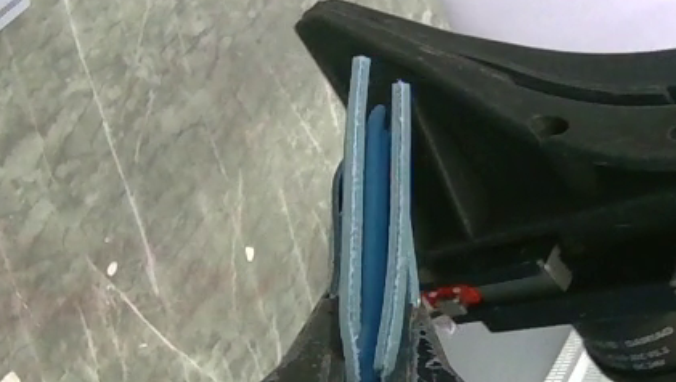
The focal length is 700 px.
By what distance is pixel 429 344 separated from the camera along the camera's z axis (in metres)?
0.114

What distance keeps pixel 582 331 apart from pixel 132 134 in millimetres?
297

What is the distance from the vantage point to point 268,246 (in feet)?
1.603

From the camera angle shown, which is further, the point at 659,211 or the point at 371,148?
the point at 659,211

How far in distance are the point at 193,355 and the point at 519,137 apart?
0.994 ft

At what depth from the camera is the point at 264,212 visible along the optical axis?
490 mm

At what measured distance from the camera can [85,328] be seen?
14.48 inches

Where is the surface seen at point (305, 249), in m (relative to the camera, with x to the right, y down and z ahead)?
(-0.023, 0.044, 0.520)

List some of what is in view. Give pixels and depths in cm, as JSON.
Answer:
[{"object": "small teal-blue folding card holder", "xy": [373, 249], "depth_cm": 11.6}]

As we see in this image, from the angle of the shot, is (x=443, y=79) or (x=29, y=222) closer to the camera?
(x=443, y=79)

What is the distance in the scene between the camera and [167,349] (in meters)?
0.407

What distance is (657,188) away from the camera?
15.3cm

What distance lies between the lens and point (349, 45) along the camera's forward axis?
0.648 ft

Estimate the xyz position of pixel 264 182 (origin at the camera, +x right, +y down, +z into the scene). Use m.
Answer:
(-0.050, -0.006, 0.495)

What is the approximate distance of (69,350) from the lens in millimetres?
360

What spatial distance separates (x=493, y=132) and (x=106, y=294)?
0.266 m

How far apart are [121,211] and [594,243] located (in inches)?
11.49

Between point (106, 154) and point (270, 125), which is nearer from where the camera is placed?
point (106, 154)
